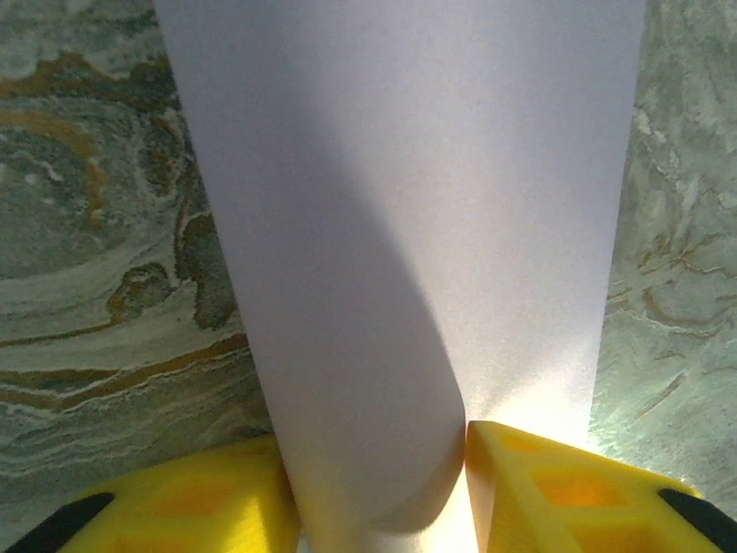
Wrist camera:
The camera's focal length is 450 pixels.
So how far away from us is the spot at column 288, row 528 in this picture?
85 millimeters
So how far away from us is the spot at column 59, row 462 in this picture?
70 millimeters
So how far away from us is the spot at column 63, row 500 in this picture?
72 millimeters
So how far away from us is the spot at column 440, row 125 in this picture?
74 millimeters
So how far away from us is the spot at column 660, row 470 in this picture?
174 millimeters
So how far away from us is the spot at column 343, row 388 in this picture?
77 millimeters
